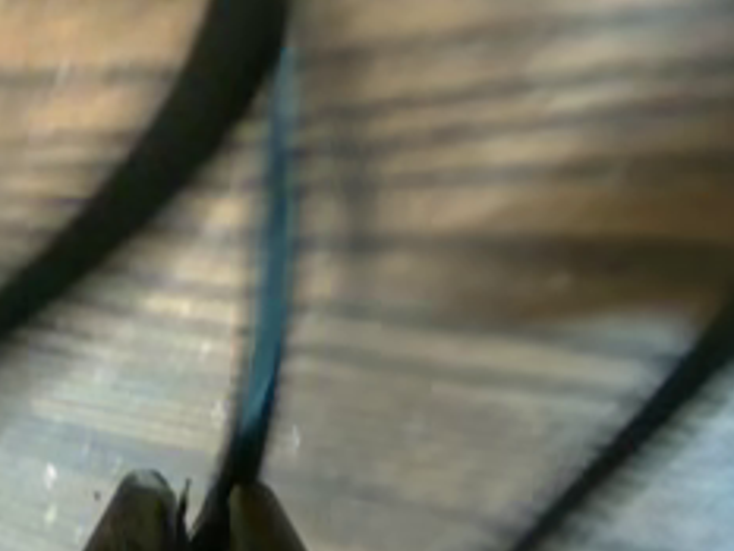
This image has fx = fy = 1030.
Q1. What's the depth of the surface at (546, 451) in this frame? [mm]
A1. roughly 112 mm

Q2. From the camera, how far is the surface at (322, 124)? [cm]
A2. roughly 10.8 cm

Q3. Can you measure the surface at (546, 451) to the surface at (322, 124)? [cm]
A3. roughly 4.1 cm

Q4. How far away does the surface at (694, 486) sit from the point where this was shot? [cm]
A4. roughly 10.4 cm

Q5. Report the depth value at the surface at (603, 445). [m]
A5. roughly 0.108 m

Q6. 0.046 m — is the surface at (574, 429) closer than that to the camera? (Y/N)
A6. N

